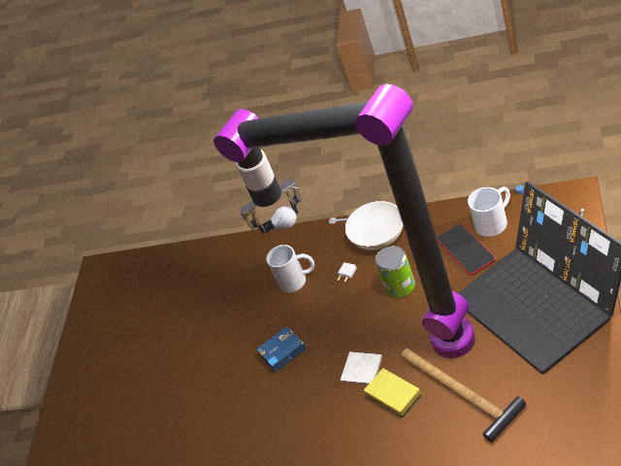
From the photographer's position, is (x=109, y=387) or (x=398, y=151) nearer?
(x=398, y=151)

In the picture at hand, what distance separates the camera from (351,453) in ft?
7.328

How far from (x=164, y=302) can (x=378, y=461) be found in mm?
782

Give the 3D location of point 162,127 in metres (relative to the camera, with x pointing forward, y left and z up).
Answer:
(4.297, 0.608, 0.433)

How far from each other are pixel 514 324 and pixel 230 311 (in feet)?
2.348

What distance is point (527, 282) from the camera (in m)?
2.389

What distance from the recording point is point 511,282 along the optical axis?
2.403 m

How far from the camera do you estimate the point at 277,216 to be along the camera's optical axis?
2.346 m

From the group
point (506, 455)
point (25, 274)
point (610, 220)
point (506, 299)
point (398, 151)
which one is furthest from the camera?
point (25, 274)

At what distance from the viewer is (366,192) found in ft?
12.119

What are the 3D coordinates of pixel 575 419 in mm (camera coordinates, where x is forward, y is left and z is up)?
(2135, -542, -381)

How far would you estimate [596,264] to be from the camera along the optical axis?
2249 mm

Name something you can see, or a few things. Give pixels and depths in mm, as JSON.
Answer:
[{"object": "laptop", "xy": [548, 282], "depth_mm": 2372}, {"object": "sponge", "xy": [392, 392], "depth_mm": 2277}]

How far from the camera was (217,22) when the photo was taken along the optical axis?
15.439 feet

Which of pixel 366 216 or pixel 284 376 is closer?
pixel 284 376

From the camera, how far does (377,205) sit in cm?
265.5

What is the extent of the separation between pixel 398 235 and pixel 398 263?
17.5cm

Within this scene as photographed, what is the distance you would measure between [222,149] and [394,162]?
1.360ft
